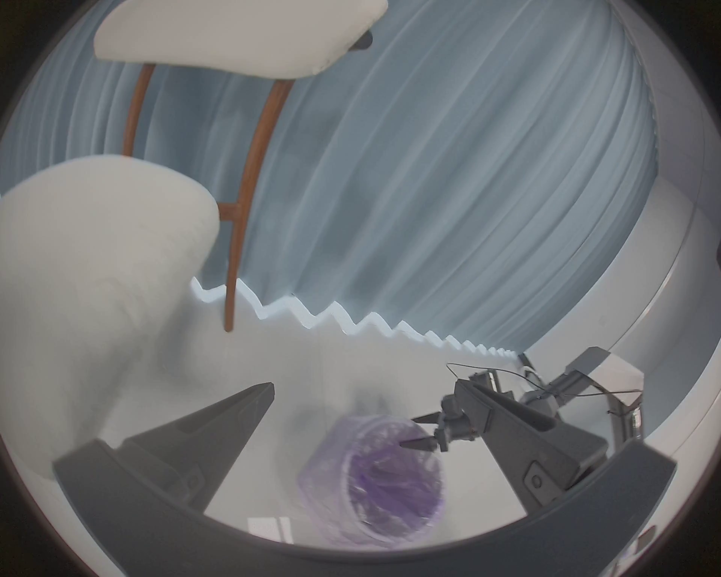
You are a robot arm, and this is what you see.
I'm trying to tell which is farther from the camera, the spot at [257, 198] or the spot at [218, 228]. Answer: spot at [257, 198]
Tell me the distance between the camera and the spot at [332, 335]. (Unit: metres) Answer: 0.741
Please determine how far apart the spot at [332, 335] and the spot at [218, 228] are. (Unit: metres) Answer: 0.592
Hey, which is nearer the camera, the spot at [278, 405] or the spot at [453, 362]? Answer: spot at [278, 405]
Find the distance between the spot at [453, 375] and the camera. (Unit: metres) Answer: 0.942
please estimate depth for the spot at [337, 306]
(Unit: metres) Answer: 0.846
